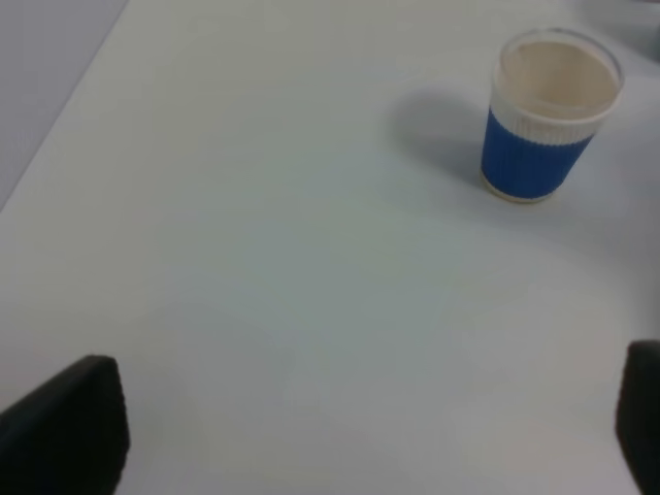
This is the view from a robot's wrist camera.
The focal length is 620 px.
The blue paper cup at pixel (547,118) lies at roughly 13.7 in from the camera.
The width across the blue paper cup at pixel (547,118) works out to 2.7 in.
